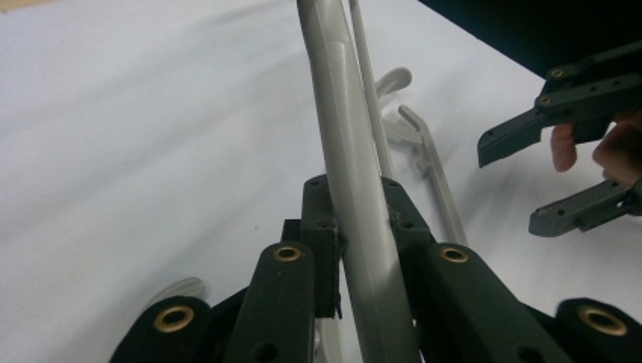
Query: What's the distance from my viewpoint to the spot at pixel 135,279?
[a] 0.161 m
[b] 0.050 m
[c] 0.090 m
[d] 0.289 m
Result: a
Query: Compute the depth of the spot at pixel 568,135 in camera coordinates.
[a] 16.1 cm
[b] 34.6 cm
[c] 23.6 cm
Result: c
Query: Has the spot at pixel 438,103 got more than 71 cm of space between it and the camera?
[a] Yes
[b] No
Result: b
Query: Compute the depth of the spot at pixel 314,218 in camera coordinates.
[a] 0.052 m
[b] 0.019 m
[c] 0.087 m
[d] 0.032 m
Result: c
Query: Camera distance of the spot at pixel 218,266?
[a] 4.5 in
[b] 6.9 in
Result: b
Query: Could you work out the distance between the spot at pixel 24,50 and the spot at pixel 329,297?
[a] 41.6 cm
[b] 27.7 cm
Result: b
